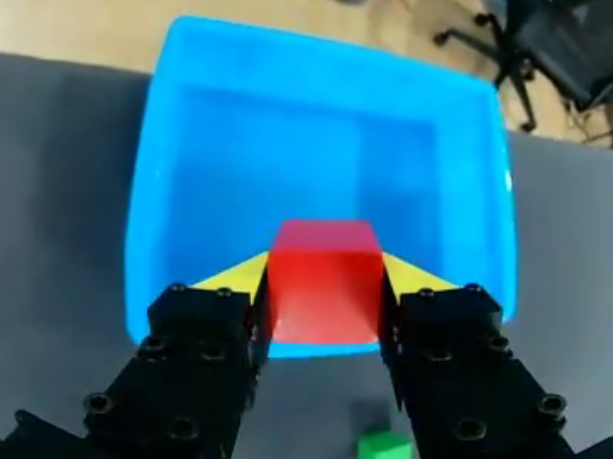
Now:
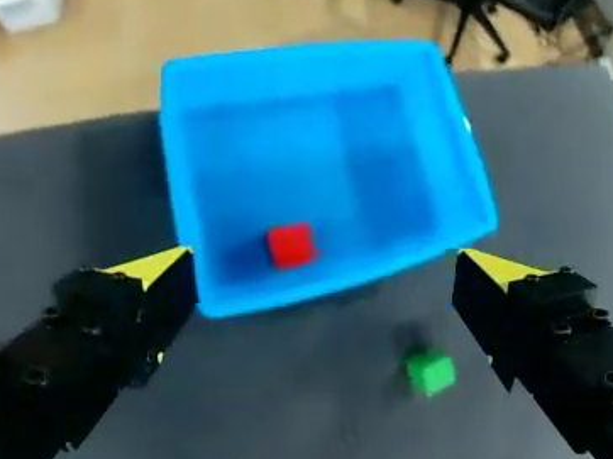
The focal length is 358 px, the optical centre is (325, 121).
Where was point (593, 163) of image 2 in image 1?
[607, 256]
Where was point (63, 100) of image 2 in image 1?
[79, 47]
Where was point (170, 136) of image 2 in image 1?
[157, 95]
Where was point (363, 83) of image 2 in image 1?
[398, 108]
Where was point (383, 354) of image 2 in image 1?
[337, 425]
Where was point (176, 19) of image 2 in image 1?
[215, 0]
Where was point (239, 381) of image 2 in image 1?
hidden
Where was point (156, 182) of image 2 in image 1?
[130, 153]
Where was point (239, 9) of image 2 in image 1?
[280, 8]
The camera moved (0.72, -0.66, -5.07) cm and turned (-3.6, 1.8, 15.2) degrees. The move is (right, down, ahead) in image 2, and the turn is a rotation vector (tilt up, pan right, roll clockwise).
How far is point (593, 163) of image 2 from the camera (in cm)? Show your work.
In image 1: (607, 256)
Lens distortion: too large to triangulate
Depth by eye ≈ 42.6 cm
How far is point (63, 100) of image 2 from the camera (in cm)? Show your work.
In image 1: (79, 47)
Lens distortion: too large to triangulate
Depth by eye ≈ 91.1 cm
